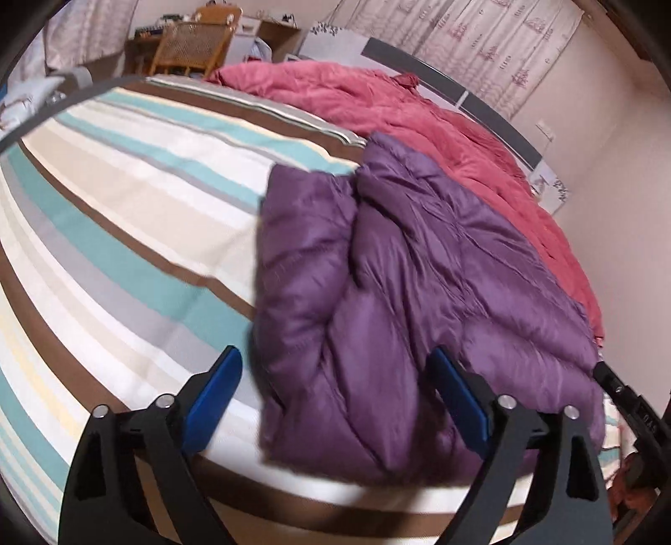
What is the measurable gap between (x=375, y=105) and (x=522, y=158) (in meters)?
1.979

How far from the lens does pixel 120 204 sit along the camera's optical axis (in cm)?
12.4

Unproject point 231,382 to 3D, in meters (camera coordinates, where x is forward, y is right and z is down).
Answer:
(0.093, -0.043, 0.045)

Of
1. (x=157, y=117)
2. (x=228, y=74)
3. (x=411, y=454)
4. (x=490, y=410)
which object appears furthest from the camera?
(x=228, y=74)

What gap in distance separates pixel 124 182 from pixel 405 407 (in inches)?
9.01

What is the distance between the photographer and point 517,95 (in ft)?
4.575

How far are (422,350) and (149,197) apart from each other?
191 mm

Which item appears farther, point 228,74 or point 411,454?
point 228,74

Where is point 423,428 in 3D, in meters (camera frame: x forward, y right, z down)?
(0.091, 0.038, 0.067)

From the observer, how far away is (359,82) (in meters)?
0.636

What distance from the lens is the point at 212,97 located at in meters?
0.260

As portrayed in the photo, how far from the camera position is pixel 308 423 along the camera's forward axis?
3.32 inches

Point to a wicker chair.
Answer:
(193, 46)

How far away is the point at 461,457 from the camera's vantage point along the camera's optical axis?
8.3cm

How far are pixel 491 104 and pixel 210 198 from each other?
2452 millimetres

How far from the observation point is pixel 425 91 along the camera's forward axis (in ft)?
5.350

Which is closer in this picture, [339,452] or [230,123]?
[339,452]

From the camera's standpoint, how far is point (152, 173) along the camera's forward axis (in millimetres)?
150
